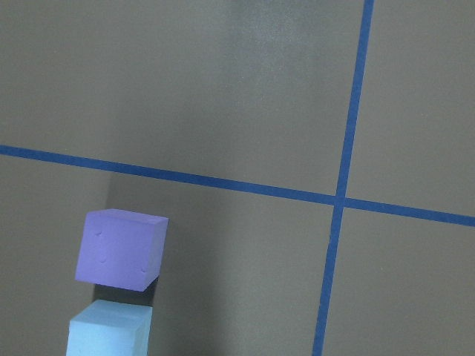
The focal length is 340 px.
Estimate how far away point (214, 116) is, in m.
0.365
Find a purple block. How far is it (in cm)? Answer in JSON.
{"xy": [119, 248], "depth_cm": 30.2}
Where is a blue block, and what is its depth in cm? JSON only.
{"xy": [107, 337], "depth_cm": 30.0}
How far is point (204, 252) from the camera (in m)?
0.361
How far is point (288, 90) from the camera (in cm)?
36.6
